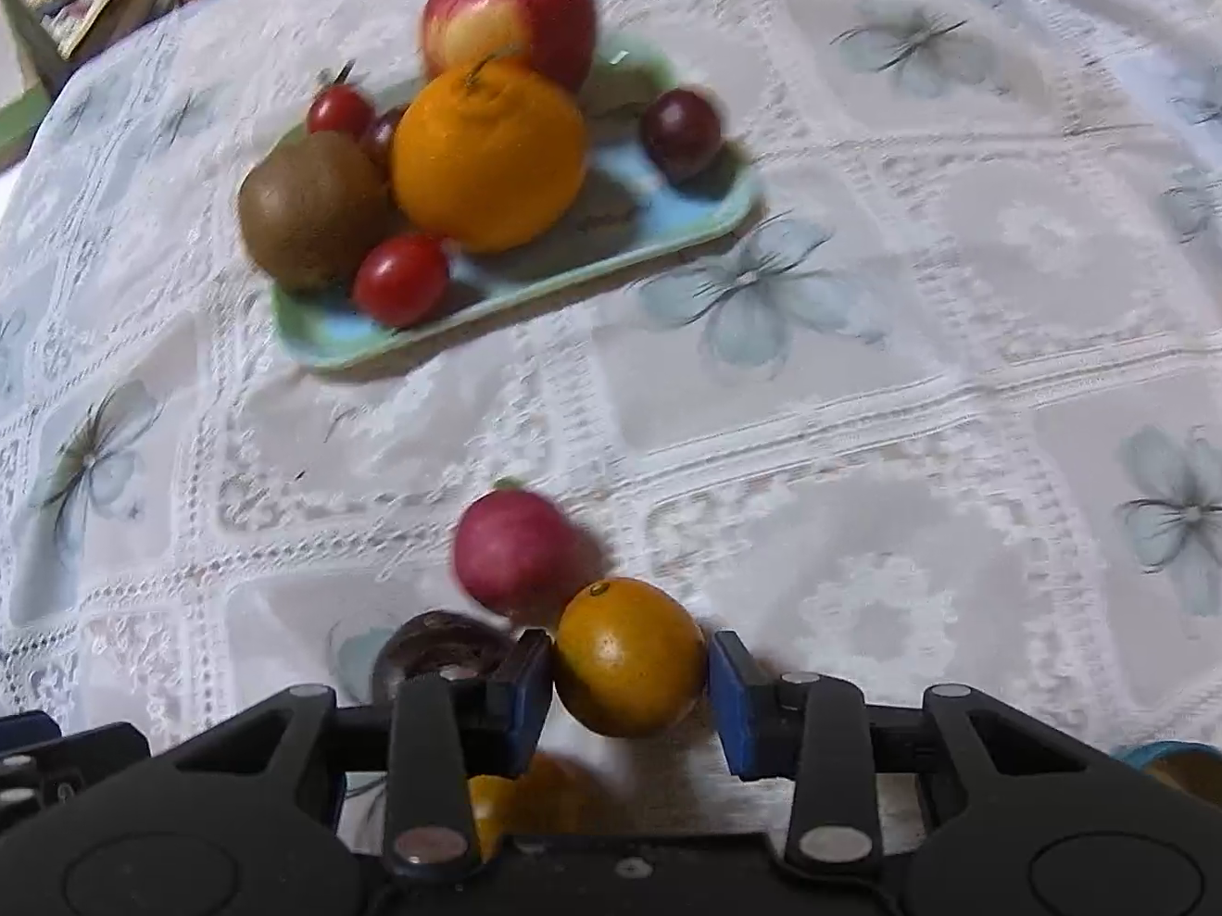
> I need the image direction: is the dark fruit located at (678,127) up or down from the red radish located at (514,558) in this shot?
up
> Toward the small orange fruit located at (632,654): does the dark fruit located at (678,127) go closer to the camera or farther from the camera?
closer
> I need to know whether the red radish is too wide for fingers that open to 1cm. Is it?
yes
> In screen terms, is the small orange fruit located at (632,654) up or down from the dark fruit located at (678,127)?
down
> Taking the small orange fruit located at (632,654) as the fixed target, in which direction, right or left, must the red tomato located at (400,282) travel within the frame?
right
